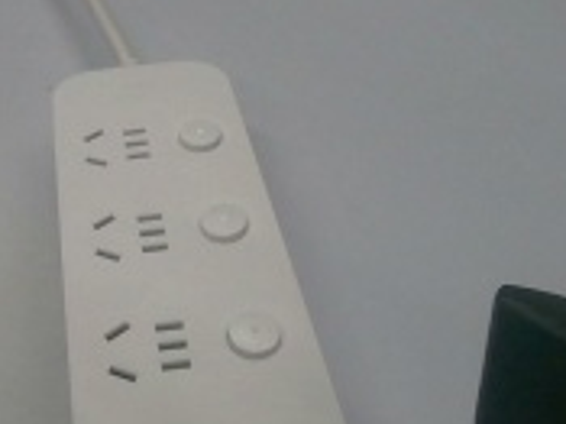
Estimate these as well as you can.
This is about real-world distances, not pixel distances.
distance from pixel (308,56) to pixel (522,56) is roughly 0.098 m
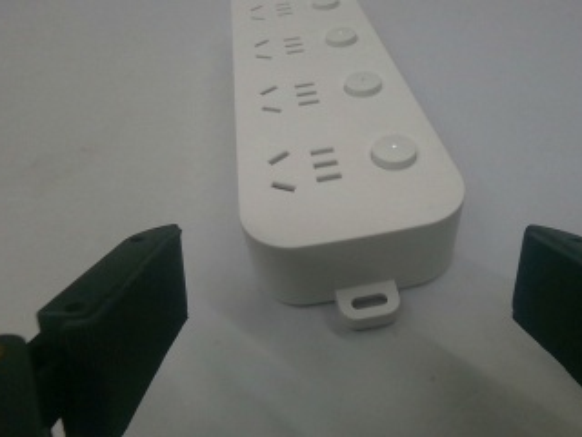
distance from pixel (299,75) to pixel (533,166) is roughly 0.104 m
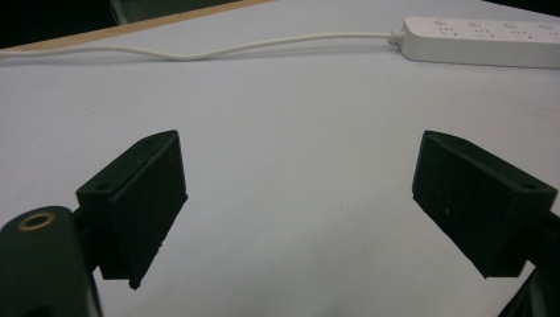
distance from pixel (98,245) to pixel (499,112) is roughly 0.346 m
